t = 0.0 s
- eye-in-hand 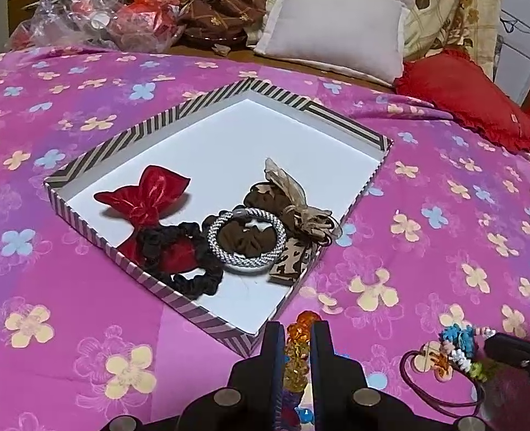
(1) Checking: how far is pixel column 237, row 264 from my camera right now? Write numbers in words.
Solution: ten inches
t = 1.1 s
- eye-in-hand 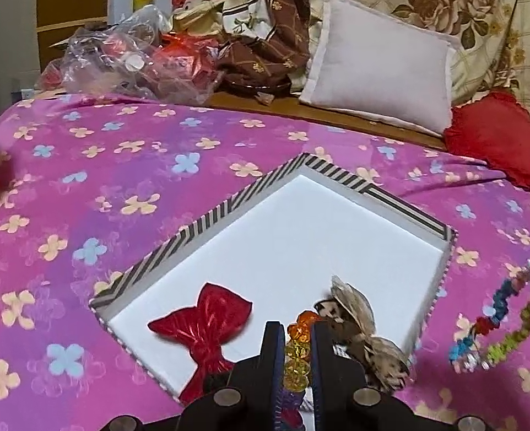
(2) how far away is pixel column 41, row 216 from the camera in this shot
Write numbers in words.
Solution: fourteen inches
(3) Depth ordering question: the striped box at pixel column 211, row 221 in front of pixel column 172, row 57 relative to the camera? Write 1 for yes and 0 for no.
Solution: 1
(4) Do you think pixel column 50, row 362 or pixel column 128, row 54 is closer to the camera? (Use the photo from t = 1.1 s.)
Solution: pixel column 50, row 362
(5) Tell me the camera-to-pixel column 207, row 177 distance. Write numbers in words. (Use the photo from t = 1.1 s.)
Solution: eighteen inches
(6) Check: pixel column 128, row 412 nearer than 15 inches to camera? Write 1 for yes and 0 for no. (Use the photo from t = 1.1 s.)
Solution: 1
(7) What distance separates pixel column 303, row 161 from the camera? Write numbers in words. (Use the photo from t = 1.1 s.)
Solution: eighteen inches
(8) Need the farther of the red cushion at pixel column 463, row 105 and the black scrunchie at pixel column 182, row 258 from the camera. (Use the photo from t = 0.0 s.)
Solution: the red cushion
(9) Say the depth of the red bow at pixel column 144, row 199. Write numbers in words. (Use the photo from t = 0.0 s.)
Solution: eleven inches
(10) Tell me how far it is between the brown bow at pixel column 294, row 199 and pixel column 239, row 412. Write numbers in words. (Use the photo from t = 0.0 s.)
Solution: nine inches
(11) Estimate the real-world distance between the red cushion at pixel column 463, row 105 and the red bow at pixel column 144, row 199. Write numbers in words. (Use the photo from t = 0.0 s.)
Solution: twenty-eight inches
